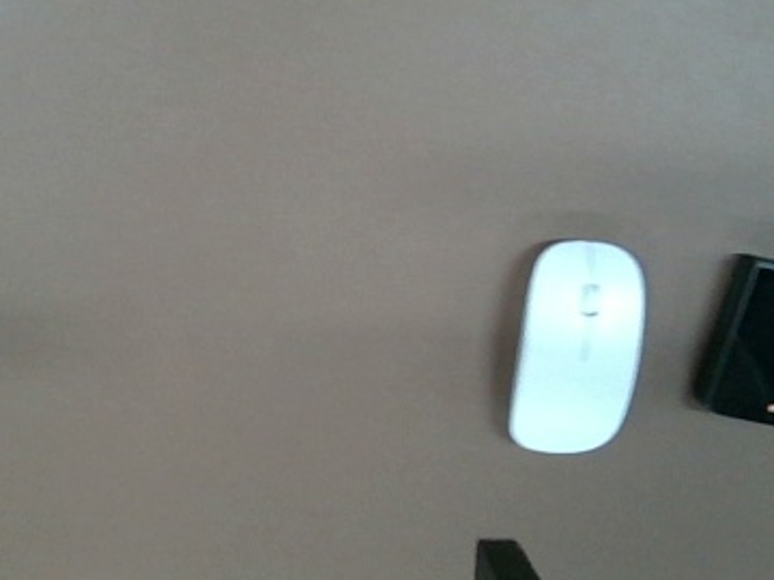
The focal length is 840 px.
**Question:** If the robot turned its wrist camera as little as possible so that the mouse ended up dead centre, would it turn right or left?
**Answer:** Right.

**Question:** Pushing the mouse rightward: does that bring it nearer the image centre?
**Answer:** No.

